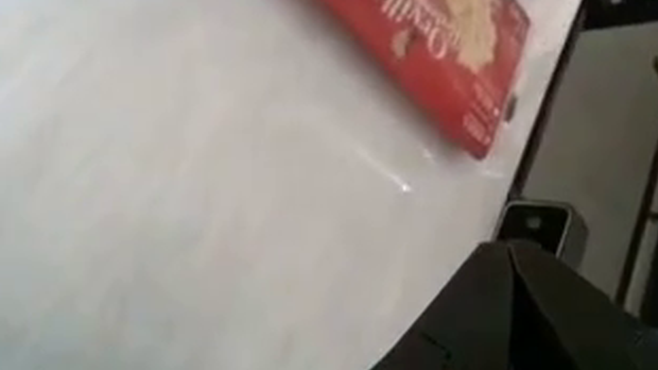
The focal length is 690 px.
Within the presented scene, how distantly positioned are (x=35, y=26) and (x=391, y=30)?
5.73 inches

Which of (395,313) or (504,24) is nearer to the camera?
(395,313)

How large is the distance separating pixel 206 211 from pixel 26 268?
6.3cm

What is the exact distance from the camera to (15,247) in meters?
0.227

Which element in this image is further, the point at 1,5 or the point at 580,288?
the point at 1,5

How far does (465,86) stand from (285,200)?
0.388 ft

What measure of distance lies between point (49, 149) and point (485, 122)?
0.691 feet

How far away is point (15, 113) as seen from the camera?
8.93 inches

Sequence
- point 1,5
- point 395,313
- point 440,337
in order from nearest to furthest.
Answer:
point 440,337 → point 1,5 → point 395,313

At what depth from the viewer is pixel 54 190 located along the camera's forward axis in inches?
9.19

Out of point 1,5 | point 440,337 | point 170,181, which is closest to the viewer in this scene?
point 440,337

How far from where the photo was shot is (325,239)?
30.1 centimetres

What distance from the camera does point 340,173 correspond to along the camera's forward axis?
307mm

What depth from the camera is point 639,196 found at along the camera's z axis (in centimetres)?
223.1

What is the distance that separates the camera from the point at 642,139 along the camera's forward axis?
2.242 meters

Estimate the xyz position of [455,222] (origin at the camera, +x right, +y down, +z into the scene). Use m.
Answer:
(0.067, 0.020, 0.356)

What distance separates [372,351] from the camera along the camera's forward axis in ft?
1.039

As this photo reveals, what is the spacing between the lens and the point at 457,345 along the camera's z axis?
0.070 m

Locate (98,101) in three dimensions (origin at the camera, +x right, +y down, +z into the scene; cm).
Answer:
(-7.5, -2.8, 24.2)

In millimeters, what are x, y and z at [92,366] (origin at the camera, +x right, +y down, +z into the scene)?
(-75, 59, 240)

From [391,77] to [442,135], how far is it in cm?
4.4

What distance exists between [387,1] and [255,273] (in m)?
0.133
